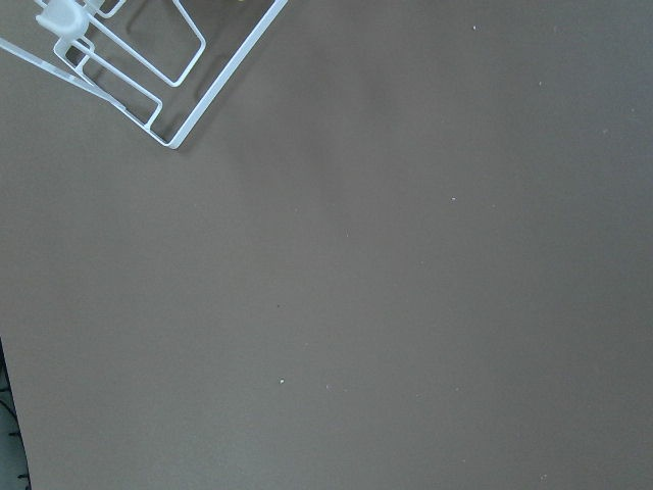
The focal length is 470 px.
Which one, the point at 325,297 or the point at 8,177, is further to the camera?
the point at 8,177

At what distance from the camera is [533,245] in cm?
36.4

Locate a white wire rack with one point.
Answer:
(133,60)

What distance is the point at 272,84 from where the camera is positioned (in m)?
0.383

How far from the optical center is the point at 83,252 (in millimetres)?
406

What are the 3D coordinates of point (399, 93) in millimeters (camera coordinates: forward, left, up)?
(372, -57, 121)

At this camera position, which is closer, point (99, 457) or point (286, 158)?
point (286, 158)

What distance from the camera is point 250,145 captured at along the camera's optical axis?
386 mm

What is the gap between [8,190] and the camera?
16.20 inches

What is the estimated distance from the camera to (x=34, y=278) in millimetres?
412

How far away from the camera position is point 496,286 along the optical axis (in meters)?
0.368

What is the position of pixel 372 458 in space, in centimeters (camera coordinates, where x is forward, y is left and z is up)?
(38.4, -3.7, -17.1)

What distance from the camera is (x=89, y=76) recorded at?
39.9 cm

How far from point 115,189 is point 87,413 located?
0.196m

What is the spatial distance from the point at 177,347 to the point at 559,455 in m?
0.318

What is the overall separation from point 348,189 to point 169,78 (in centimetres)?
17.5

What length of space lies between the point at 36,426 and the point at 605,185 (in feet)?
1.681
